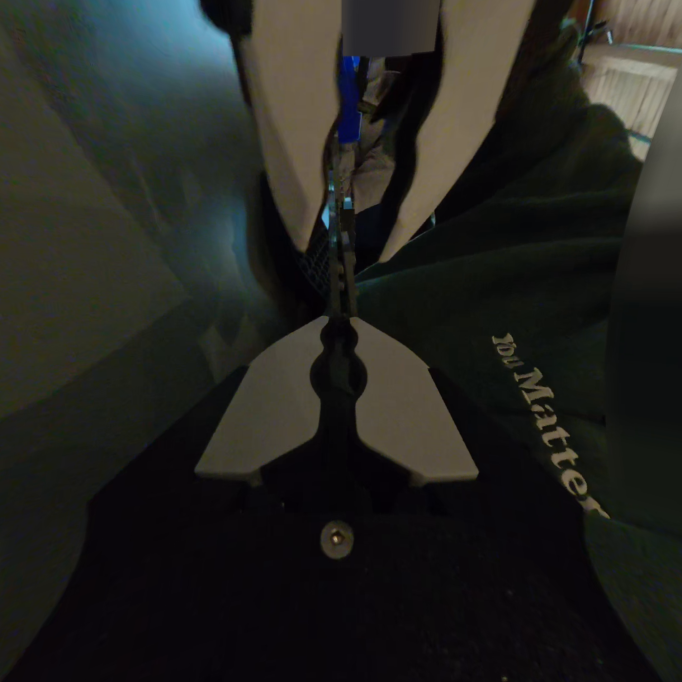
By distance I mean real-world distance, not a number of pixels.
Q: Checking: how far is the point at (121, 123) from the point at (623, 24)? Reply in plain English.
A: Looks like 5.042 m.
Q: Between the point at (197, 424) and the point at (173, 140), how far is it? Reply in plain English.
A: I'd say 0.166 m.
Q: farther from camera: the point at (173, 140) or the point at (22, 483)? Reply in plain English.
A: I'd go with the point at (173, 140).
Q: Verify: the point at (475, 62) has smaller depth from the camera than the point at (623, 24).
A: Yes.
